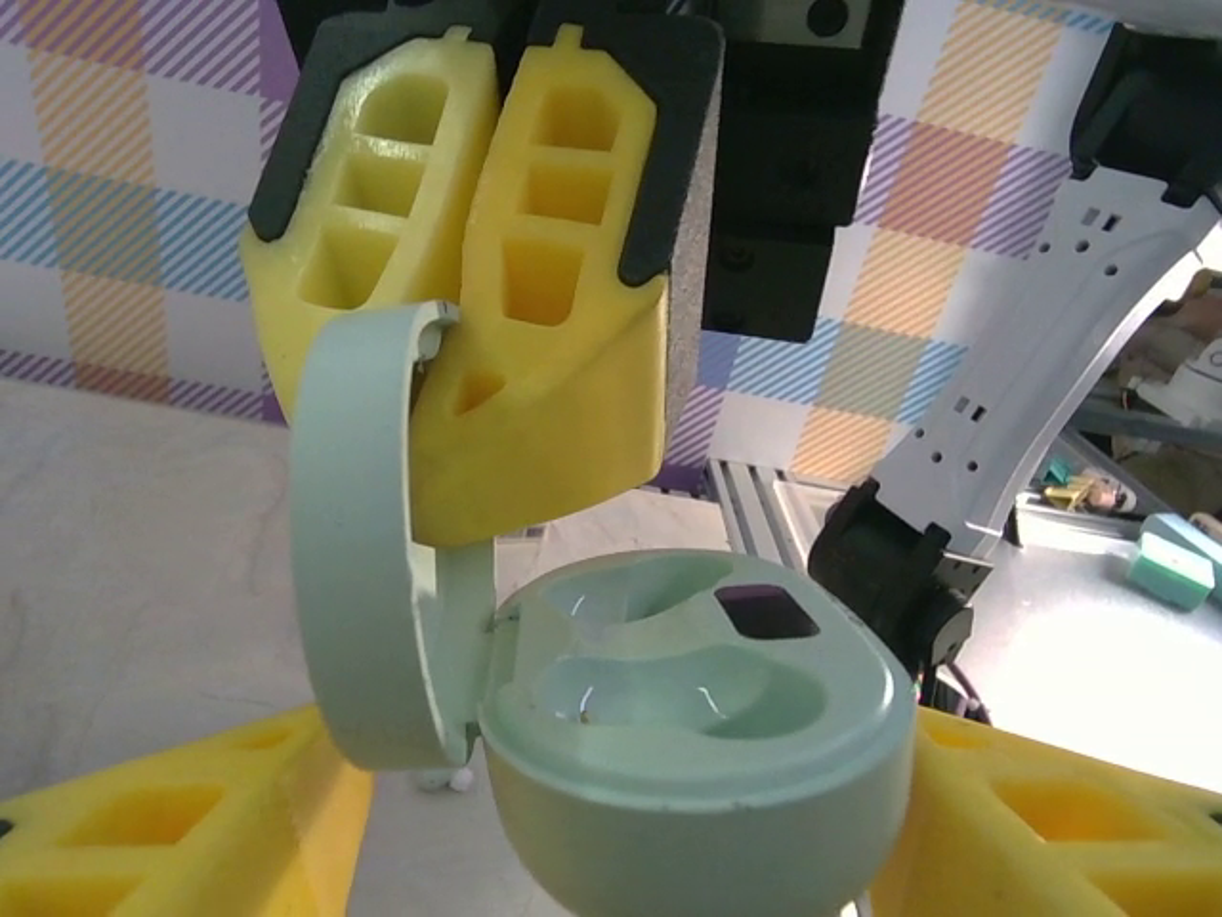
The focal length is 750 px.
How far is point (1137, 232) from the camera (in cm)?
33.8
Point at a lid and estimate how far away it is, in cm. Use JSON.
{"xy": [392, 610], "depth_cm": 6.2}
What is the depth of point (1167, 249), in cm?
33.0
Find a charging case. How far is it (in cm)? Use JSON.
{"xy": [694, 726], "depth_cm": 7.3}
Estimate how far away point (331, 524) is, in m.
0.062
